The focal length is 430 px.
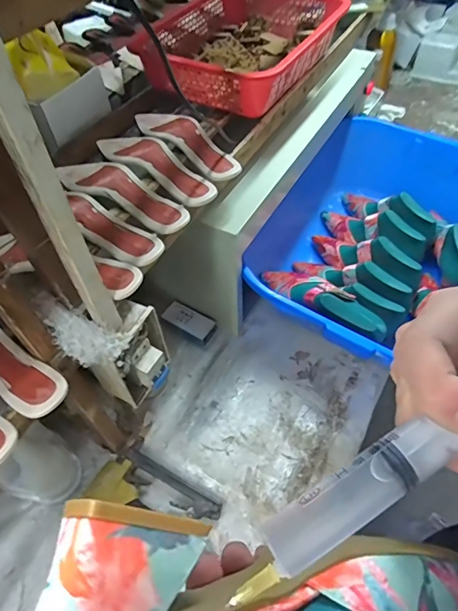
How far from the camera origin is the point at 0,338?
1.628 ft

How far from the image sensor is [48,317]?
0.472 metres

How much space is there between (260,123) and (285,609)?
697 mm

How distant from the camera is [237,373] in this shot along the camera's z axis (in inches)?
31.97

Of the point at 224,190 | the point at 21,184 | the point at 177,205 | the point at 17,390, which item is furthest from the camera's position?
the point at 224,190

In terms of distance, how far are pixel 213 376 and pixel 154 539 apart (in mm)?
648

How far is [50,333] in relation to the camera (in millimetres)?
477

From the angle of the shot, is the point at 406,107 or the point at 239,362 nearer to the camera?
the point at 239,362

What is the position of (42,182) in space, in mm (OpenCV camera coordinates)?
(-152, -100, 351)

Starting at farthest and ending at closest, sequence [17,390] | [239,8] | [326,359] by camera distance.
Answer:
[239,8]
[326,359]
[17,390]

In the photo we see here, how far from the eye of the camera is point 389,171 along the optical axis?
1022mm

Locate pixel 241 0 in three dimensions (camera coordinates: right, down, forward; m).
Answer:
(0.026, -0.641, 0.907)

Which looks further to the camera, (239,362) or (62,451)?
(239,362)

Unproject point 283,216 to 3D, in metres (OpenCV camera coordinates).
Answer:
(0.128, -0.210, 1.015)

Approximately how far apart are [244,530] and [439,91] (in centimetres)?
143.8

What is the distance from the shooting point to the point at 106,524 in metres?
0.158

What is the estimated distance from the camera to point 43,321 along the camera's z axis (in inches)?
18.19

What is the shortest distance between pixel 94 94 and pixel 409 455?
2.454ft

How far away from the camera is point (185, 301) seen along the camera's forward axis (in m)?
0.872

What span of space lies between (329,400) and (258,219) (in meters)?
0.433

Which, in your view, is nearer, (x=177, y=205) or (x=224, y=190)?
(x=177, y=205)

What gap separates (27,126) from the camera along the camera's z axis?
32.1 centimetres

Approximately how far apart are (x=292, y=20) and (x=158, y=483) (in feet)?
3.013
